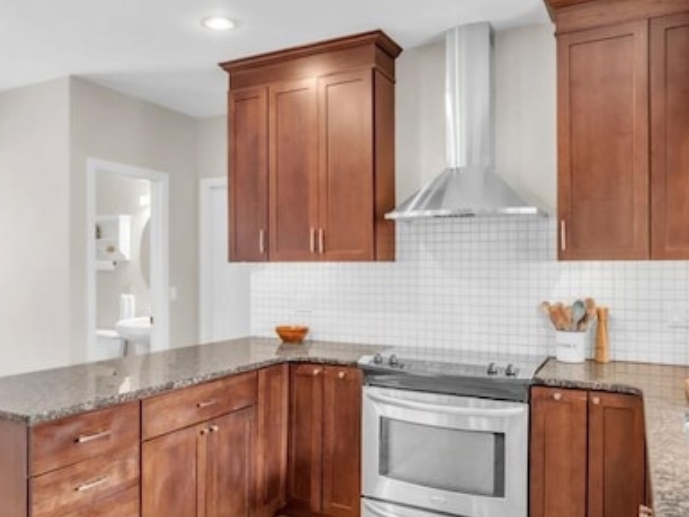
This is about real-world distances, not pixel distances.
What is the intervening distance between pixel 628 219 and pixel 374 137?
1337mm

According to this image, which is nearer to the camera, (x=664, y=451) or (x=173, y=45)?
(x=664, y=451)

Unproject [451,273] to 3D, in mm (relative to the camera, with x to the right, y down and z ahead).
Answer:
(592, 88, 3532)

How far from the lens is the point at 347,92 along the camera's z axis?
3.50m

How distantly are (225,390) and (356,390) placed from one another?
2.23 feet

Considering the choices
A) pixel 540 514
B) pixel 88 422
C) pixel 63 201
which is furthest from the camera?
pixel 63 201

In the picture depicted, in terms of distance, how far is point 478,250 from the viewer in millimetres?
3458

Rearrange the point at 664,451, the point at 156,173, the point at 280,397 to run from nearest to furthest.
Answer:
the point at 664,451 → the point at 280,397 → the point at 156,173

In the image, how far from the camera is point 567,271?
129 inches

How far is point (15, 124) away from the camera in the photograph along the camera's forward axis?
4.26 metres

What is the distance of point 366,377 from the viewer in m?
3.03

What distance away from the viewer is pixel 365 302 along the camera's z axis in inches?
148

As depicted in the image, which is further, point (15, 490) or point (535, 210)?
point (535, 210)

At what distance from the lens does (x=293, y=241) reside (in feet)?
12.0

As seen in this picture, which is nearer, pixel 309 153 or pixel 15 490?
pixel 15 490

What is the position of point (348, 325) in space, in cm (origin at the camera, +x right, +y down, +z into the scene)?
(2, 41, 380)

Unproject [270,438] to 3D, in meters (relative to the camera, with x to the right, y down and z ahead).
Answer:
(-0.39, 0.93, 3.14)

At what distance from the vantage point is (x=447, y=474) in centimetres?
285

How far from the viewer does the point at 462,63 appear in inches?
131

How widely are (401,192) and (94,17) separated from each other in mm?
1895

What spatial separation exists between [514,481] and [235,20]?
2584 millimetres

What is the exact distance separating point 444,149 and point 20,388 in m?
2.47

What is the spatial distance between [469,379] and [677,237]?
3.59 ft
